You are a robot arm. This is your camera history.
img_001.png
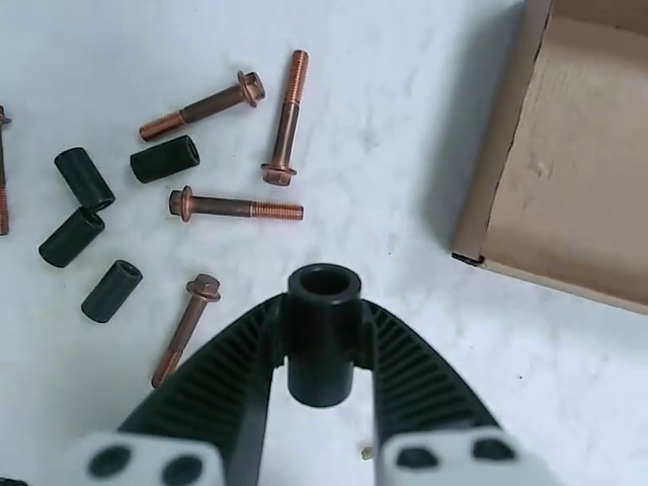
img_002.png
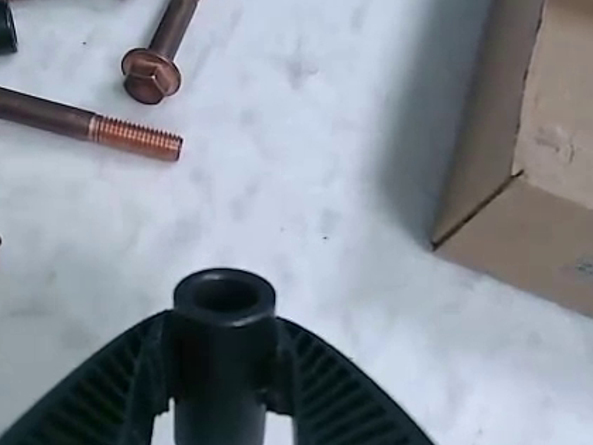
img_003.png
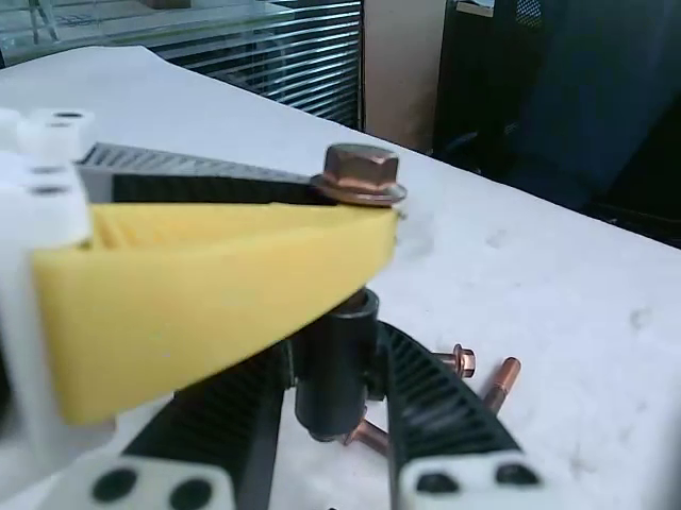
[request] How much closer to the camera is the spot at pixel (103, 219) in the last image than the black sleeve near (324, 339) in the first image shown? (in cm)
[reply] 5 cm
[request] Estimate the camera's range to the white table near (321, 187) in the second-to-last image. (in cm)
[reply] 21 cm
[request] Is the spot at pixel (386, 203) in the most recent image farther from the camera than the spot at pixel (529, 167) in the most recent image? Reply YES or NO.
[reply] NO
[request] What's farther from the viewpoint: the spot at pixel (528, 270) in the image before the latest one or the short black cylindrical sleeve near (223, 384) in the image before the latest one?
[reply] the spot at pixel (528, 270) in the image before the latest one
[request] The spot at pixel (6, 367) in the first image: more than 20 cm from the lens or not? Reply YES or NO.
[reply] YES
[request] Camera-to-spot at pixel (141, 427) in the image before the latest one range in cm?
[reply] 11 cm
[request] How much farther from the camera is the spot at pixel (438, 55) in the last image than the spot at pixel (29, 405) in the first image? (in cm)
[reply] 96 cm
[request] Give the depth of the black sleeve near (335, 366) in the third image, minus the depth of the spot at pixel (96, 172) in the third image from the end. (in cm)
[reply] -14 cm
